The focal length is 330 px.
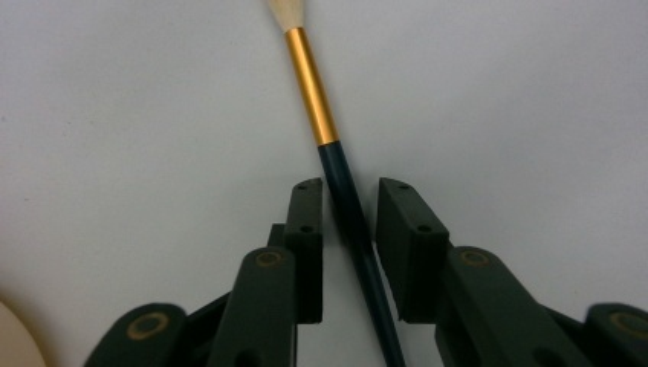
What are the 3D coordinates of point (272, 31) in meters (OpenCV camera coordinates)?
(-0.017, -0.050, 0.109)

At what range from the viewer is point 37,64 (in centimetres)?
11.0

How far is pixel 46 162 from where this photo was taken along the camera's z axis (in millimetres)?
114

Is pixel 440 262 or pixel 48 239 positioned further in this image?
pixel 48 239

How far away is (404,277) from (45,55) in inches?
5.23

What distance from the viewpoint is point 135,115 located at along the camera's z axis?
112 millimetres

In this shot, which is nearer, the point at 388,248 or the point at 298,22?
the point at 388,248

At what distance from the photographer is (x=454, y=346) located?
0.07 metres

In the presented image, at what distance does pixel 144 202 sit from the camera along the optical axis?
11.5 cm

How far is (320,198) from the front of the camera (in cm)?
8.5

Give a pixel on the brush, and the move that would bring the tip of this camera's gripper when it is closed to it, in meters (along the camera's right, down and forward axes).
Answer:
[314, 98], offset (-0.013, -0.035, -0.006)

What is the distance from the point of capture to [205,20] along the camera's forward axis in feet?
0.36

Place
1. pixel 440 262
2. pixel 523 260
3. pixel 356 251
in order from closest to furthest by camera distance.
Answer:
pixel 440 262 → pixel 356 251 → pixel 523 260

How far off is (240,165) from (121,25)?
0.198 ft

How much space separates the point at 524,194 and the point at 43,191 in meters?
0.17

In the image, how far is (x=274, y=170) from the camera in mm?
114

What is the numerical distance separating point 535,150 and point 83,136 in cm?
15.5

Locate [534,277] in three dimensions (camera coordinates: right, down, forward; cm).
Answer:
(7.6, 3.4, 11.8)
